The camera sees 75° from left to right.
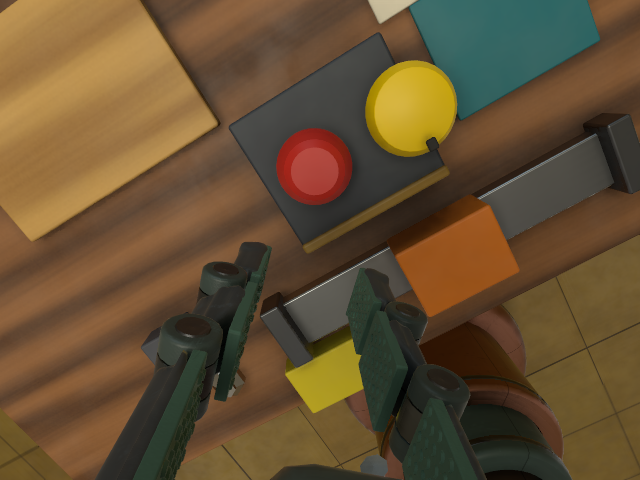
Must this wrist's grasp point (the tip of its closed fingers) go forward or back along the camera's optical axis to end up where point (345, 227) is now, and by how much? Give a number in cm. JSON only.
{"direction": "forward", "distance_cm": 8.7}

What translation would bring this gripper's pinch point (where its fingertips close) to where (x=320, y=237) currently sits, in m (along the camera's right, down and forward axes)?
(0.004, -0.027, 0.089)

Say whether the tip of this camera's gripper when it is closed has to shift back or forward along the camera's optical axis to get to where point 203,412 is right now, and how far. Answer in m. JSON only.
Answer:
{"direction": "back", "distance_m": 0.056}

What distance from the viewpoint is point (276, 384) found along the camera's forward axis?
1.148 ft

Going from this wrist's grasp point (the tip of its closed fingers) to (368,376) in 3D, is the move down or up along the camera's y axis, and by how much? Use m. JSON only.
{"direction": "down", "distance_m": 0.021}

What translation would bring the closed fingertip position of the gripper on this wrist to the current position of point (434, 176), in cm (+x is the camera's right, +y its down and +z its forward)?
(7.2, -6.3, 7.9)

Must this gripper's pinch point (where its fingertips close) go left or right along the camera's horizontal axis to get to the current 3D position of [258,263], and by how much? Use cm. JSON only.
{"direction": "left", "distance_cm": 2.0}

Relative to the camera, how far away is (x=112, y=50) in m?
0.26

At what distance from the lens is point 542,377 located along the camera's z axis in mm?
1366

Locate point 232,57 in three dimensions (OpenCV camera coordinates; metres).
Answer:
(-0.056, -0.118, 0.271)

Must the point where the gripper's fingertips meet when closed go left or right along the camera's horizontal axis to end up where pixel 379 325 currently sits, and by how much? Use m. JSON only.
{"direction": "right", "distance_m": 0.024}

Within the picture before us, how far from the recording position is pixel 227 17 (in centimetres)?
26.4

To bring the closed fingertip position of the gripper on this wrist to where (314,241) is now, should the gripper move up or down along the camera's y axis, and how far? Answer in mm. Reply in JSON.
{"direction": "up", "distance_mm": 24}

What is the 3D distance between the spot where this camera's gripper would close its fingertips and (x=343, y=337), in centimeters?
16.1

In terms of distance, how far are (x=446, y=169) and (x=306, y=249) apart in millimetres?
97

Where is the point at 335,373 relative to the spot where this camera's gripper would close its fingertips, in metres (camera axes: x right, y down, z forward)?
(0.016, 0.077, 0.151)

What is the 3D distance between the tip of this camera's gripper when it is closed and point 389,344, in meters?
0.05

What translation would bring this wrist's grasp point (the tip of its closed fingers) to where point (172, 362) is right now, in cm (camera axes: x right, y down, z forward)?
(-3.3, 0.5, -6.6)
